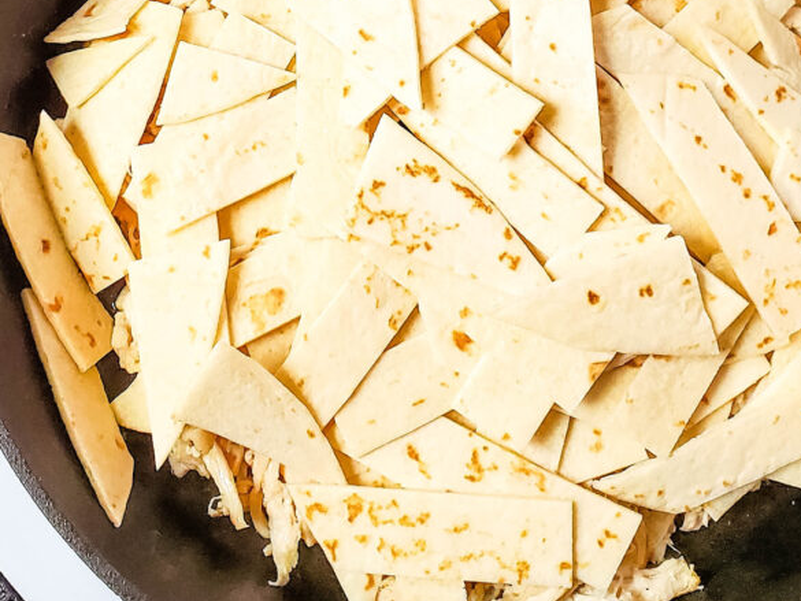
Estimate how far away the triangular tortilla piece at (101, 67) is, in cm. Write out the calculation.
Edge pixels: (57, 88), (149, 36)
Physical span ≈ 3.5 cm
Span in the image = √((149 − 57)² + (88 − 36)²) = 106 px
Focal length ≈ 1830 px
Depth = focal length × physical span / span in the image = 1830 × 3.5 / 106 = 60.4 cm
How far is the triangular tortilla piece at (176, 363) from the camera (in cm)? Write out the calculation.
Edge pixels: (186, 249), (158, 469)
Physical span ≈ 7.0 cm
Span in the image = √((186 − 158)² + (469 − 249)²) = 222 px
Depth = focal length × physical span / span in the image = 1830 × 7.0 / 222 = 57.7 cm
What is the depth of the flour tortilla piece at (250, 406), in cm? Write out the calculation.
Edge pixels: (189, 393), (345, 480)
Physical span ≈ 5.5 cm
Span in the image = √((345 − 189)² + (480 − 393)²) = 179 px
Depth = focal length × physical span / span in the image = 1830 × 5.5 / 179 = 56.2 cm
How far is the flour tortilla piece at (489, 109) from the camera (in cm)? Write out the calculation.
Edge pixels: (426, 68), (524, 134)
Physical span ≈ 3.7 cm
Span in the image = √((524 − 426)² + (134 − 68)²) = 118 px
Depth = focal length × physical span / span in the image = 1830 × 3.7 / 118 = 57.4 cm
